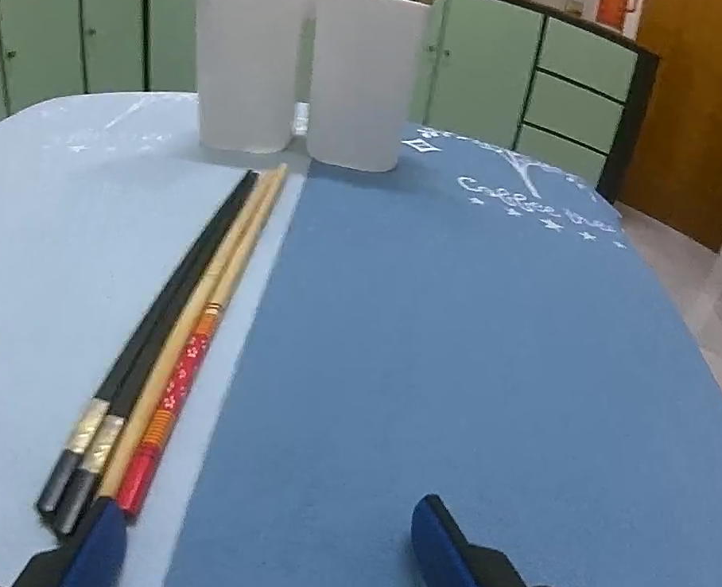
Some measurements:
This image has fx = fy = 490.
What's the as-the-crow-flies distance from point <253, 371> to point <615, 170>?
A) 115.9 cm B) 201.6 cm
B)
how far is it point <314, 434> to point <467, 437>
A) 5.1 cm B) 9.4 cm
A)
Depth of point <554, 170> from the viewer?
A) 93.5 cm B) 43.9 cm
B)
How far apart, point to point, are point <264, 350> and point <554, 170>?
A) 165.7 cm B) 346.4 cm C) 79.3 cm D) 37.9 cm
D)
From the camera's point of view, which is nearer: point <116, 450> or point <314, 434>?
A) point <314, 434> B) point <116, 450>
B)
Let me know the depth of point <615, 170>.
A) 78.4 cm B) 52.3 cm C) 117.5 cm D) 176.1 cm
D)
What's the camera depth reading for point <264, 350>?
A) 16.8 cm B) 10.8 cm C) 6.9 cm
A)
Would point <253, 371> be more than 7.9 cm from the camera in this shot?
A) Yes B) No
A)
